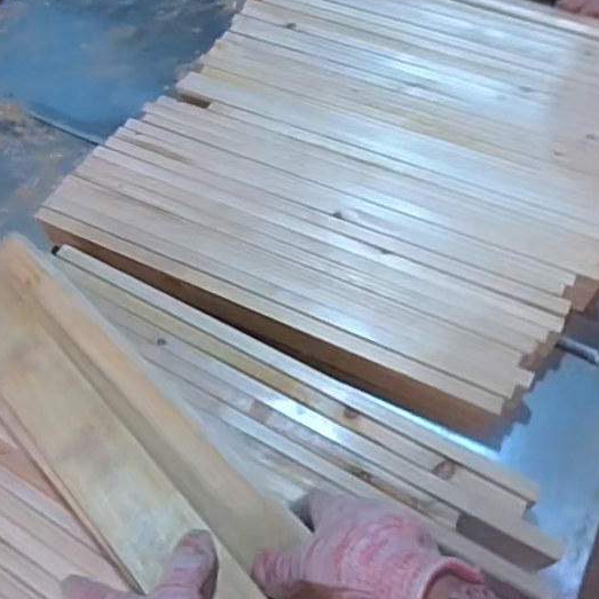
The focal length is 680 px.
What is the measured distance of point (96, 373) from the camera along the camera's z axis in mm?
571

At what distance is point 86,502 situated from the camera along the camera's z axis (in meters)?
0.517

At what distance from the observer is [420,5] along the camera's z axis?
806 millimetres

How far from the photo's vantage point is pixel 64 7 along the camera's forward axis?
91.6 centimetres

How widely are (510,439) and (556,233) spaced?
0.197 metres

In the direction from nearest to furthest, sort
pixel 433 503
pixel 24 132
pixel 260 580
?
1. pixel 260 580
2. pixel 433 503
3. pixel 24 132

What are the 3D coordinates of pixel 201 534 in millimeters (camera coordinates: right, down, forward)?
(-69, 161, 489)

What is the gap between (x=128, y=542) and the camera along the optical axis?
50.5cm

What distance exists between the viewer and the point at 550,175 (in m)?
0.687

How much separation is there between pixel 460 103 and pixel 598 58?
0.168 metres

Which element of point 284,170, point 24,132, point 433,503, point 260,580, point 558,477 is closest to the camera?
point 260,580

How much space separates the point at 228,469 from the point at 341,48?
50.1 centimetres

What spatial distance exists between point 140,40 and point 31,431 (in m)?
0.575

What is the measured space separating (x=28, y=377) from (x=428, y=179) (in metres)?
0.423

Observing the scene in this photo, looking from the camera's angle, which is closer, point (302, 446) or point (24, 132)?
point (302, 446)

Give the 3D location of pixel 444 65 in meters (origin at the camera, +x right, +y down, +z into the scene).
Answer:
(0.167, -0.269, 0.764)

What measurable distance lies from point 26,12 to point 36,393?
2.033 ft

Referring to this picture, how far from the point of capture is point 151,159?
717mm

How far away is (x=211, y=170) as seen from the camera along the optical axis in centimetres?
71.2

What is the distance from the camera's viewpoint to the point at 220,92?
0.753 metres

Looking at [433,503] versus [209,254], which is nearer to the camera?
[433,503]

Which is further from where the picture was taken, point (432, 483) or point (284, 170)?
point (284, 170)

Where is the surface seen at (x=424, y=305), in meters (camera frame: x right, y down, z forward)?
(0.114, 0.004, 0.633)
